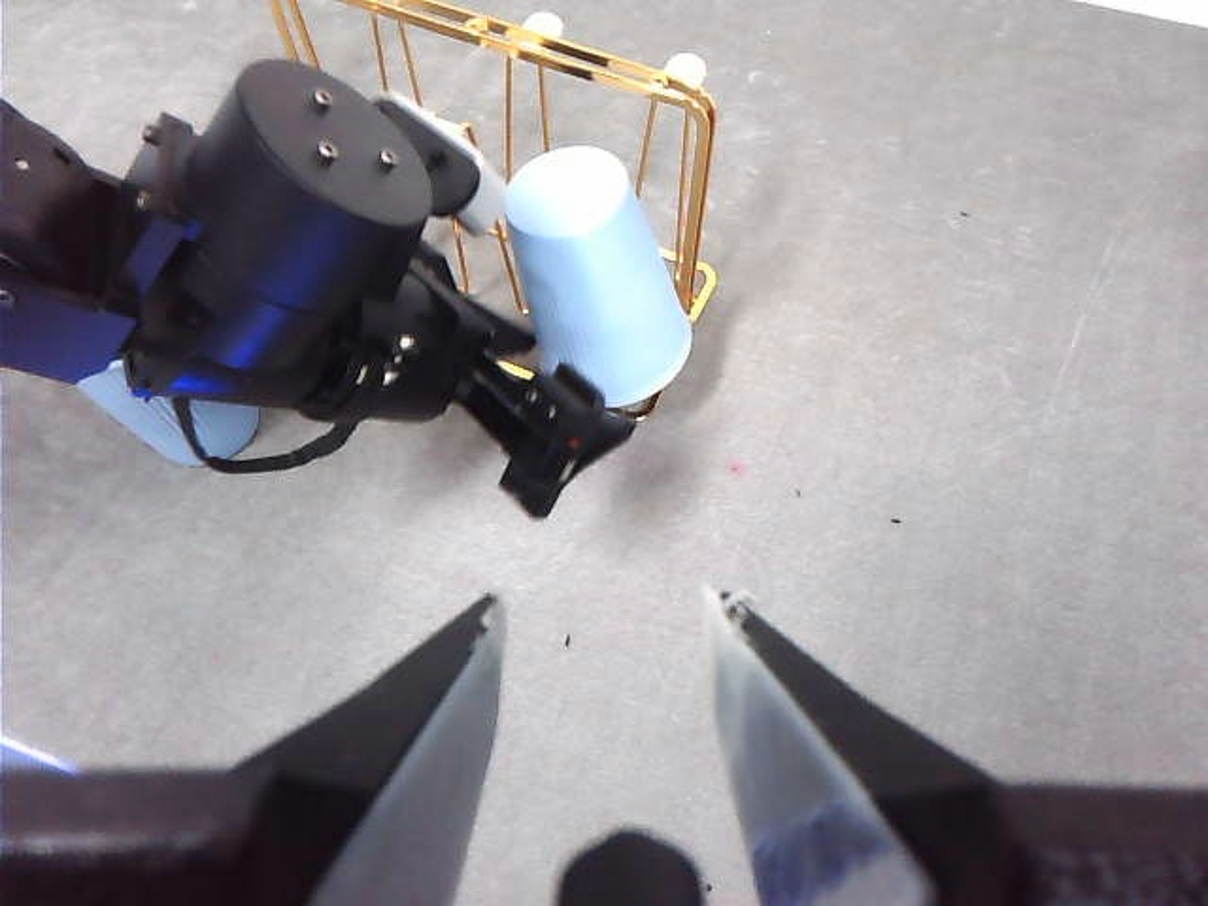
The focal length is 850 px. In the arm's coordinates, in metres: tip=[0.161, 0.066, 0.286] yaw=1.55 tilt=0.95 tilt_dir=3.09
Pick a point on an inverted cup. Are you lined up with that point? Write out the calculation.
Inverted cup: pixel (597, 276)
Where the gripper would land if lowered vertically: (583, 860)
Gap right in the picture ≈ -0.002 m
Gap up in the picture ≈ 0.216 m
Picture right, in the arm's axes = (cos(yaw), sin(yaw)) = (cos(1.55), sin(1.55)) = (0.021, 1.000)
Picture up, in the arm's axes = (-sin(yaw), cos(yaw)) = (-1.000, 0.021)
Move = gap right * picture right + gap up * picture up = -0.002 * (0.021, 1.000) + 0.216 * (-1.000, 0.021) = (-0.216, 0.003) m
New position = tip + move = (0.161, 0.066) + (-0.216, 0.003) = (-0.055, 0.069) m
Length of the move = sqrt((-0.216)^2 + 0.003^2) = 0.216 m
Lined up (within 0.02 m)? 0.216 >= 0.02, so no
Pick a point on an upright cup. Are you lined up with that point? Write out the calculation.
Upright cup: pixel (159, 423)
Where the gripper would land if lowered vertically: (583, 860)
Gap right in the picture ≈ -0.210 m
Gap up in the picture ≈ 0.185 m
Picture right, in the arm's axes = (cos(yaw), sin(yaw)) = (cos(1.55), sin(1.55)) = (0.021, 1.000)
Picture up, in the arm's axes = (-sin(yaw), cos(yaw)) = (-1.000, 0.021)
Move = gap right * picture right + gap up * picture up = -0.210 * (0.021, 1.000) + 0.185 * (-1.000, 0.021) = (-0.189, -0.206) m
New position = tip + move = (0.161, 0.066) + (-0.189, -0.206) = (-0.028, -0.140) m
Length of the move = sqrt((-0.189)^2 + (-0.206)^2) = 0.280 m
Lined up (within 0.02 m)? 0.280 >= 0.02, so no
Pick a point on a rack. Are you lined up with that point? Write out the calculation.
Rack: pixel (565, 48)
Where the gripper would land if lowered vertically: (583, 860)
Gap right in the picture ≈ -0.019 m
Gap up in the picture ≈ 0.300 m
Picture right, in the arm's axes = (cos(yaw), sin(yaw)) = (cos(1.55), sin(1.55)) = (0.021, 1.000)
Picture up, in the arm's axes = (-sin(yaw), cos(yaw)) = (-1.000, 0.021)
Move = gap right * picture right + gap up * picture up = -0.019 * (0.021, 1.000) + 0.300 * (-1.000, 0.021) = (-0.300, -0.013) m
New position = tip + move = (0.161, 0.066) + (-0.300, -0.013) = (-0.139, 0.053) m
Length of the move = sqrt((-0.300)^2 + (-0.013)^2) = 0.300 m
Lined up (within 0.02 m)? 0.300 >= 0.02, so no
